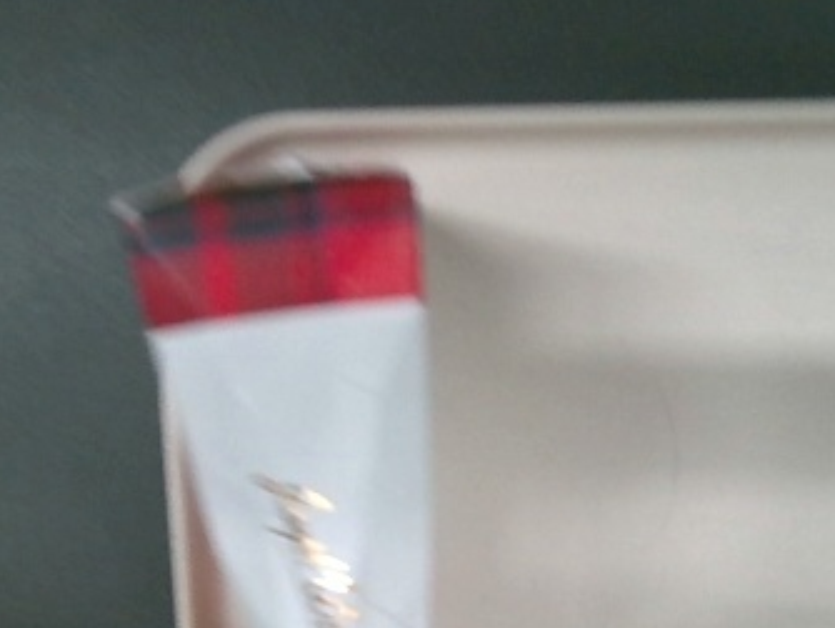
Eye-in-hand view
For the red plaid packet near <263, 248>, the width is 2.0 cm.
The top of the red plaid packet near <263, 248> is 8.2 cm above the table.
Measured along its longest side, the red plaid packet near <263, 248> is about 4.6 cm.
